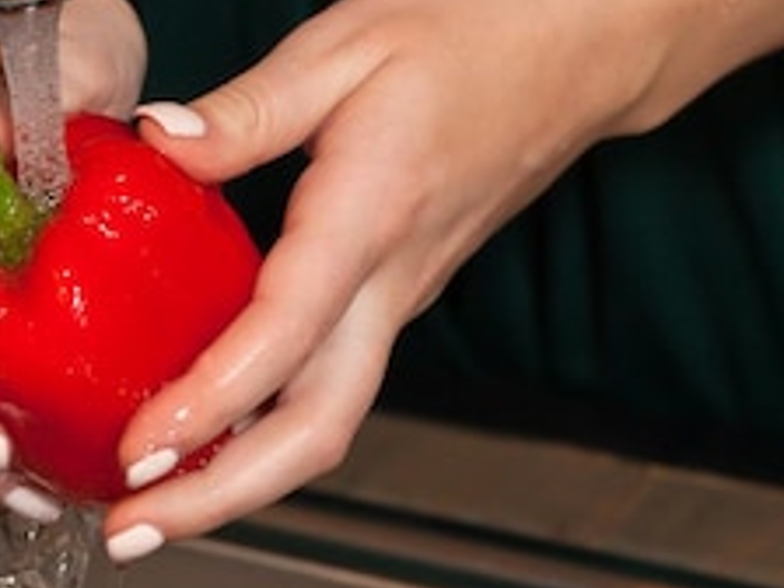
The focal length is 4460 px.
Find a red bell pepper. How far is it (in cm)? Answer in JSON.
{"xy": [75, 292], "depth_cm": 98.6}
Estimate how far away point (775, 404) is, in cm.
137.8
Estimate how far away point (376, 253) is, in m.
1.043
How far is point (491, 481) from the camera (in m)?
1.286
